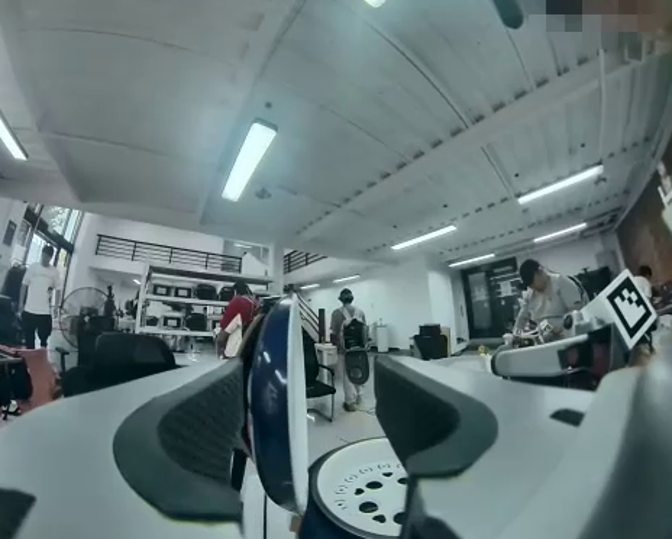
point <426, 258> camera depth: 4.98 m.
lens-to-point <374, 422> distance: 2.27 m.
depth reading for point <170, 178>: 2.13 m.
point <133, 177> distance to camera: 1.93 m.
distance camera to point <210, 171>: 2.15 m.
point <246, 312> camera range: 1.91 m.
point <348, 422> to point <426, 258> dist: 3.89 m.
line length point <170, 178> to point <133, 177>: 0.51 m.
